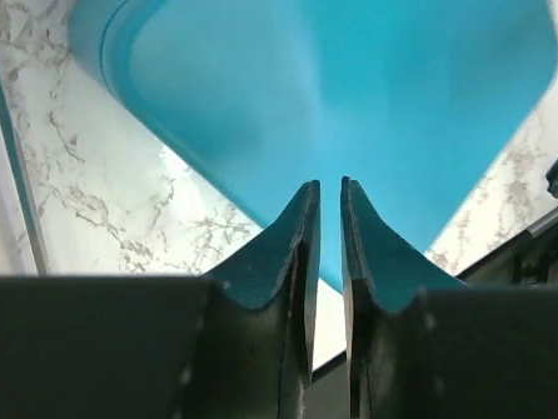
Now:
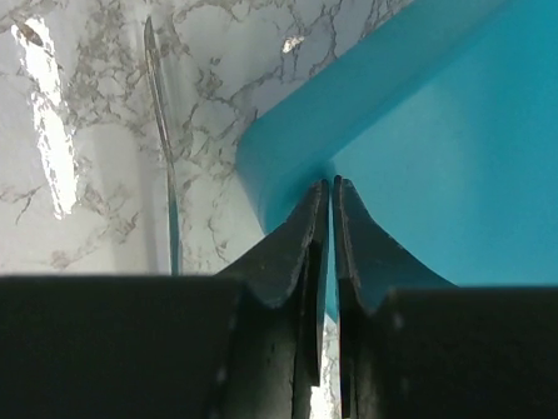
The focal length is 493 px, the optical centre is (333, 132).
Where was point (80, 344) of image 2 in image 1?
on the gripper
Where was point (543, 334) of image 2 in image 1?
on the gripper
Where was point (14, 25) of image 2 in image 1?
out of view
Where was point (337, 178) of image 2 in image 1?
moved
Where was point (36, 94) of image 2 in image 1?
out of view
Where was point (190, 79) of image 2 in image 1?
out of view
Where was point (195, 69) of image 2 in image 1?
out of view
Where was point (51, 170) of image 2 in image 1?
out of view
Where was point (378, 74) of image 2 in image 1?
out of view
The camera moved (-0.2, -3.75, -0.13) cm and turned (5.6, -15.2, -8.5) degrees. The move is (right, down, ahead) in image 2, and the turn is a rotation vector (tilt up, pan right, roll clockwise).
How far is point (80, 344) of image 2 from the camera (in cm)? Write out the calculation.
In image 1: it moves with the camera, so can't triangulate
Depth ≈ 3.2 cm
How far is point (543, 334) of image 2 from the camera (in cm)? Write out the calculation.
In image 1: it moves with the camera, so can't triangulate
Depth ≈ 3.3 cm
